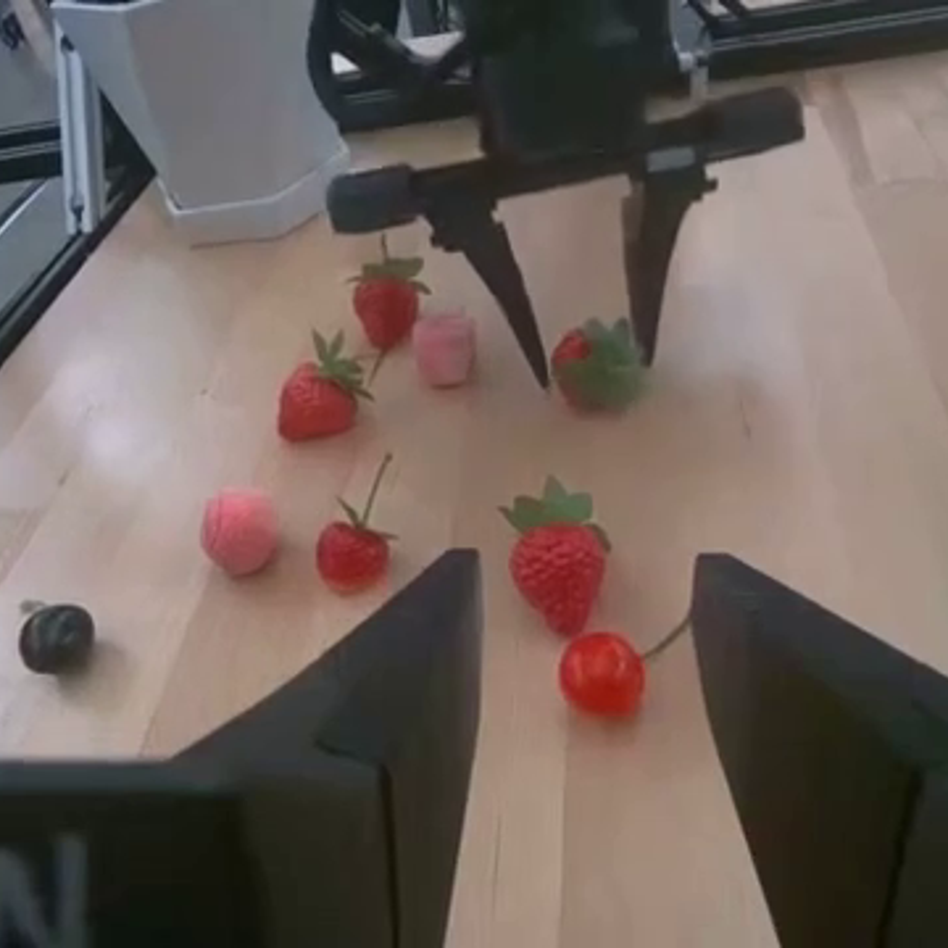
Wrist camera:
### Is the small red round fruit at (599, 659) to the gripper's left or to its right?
right

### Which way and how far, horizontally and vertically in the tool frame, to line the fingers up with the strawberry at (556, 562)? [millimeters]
right: 5 mm and down: 68 mm

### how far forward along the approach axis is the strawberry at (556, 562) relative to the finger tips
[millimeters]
152 mm

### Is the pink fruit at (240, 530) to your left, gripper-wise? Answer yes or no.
yes

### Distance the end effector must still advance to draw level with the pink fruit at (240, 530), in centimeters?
19.3 cm

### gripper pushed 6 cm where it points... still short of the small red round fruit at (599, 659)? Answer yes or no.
yes

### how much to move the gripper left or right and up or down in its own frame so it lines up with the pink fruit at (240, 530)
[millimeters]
left: 110 mm and down: 76 mm

